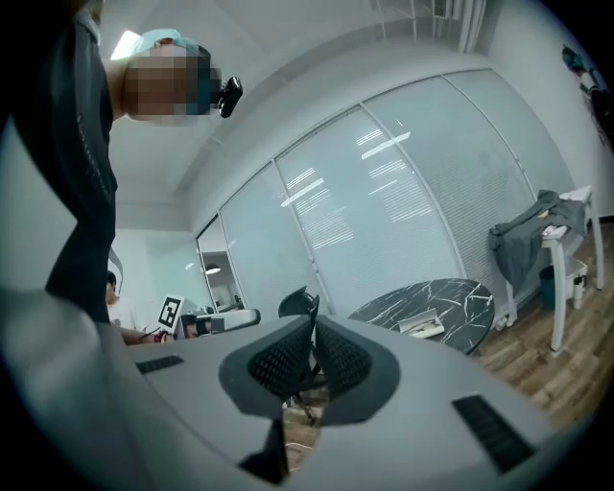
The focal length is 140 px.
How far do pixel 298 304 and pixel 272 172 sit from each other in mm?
1376

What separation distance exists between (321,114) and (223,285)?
2822 millimetres

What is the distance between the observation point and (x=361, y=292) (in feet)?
3.63

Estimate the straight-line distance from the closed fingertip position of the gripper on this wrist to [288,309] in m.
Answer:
0.81

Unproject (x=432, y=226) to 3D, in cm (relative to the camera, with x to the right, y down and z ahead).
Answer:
(90.6, -12.0, 87.6)

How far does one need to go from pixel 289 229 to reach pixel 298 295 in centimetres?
69.8

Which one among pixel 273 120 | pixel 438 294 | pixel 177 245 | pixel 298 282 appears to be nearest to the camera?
pixel 438 294

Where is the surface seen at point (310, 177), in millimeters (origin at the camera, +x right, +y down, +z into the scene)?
(9, -620, 1303)

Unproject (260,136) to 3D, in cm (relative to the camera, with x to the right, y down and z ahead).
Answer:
(-63.5, -138.4, 157.8)

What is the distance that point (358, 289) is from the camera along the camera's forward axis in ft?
3.67

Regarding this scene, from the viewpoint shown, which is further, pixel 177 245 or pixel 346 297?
pixel 177 245

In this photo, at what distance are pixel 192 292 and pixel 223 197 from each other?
160.6 cm

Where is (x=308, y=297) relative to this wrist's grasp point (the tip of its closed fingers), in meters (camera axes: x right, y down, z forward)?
(0.001, 0.301, 0.794)

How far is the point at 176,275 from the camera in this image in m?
1.80

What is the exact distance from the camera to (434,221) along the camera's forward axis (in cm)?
86.7

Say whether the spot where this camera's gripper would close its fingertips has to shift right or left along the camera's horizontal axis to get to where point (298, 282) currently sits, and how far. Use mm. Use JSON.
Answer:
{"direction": "left", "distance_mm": 92}

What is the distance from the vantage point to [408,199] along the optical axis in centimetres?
95.0

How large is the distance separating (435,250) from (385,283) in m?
0.45

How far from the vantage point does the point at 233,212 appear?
177.7cm

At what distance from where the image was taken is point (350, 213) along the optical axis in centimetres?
114.8

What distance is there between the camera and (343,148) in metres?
1.16

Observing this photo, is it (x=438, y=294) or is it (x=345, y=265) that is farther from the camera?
(x=345, y=265)

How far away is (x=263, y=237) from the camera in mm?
1531

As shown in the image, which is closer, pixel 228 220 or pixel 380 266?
pixel 380 266

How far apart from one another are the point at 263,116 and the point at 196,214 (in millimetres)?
2020

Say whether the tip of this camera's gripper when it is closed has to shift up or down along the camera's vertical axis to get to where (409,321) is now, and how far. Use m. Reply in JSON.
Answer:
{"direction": "down", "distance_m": 0.272}

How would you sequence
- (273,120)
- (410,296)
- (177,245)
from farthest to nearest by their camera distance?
(177,245) > (273,120) > (410,296)
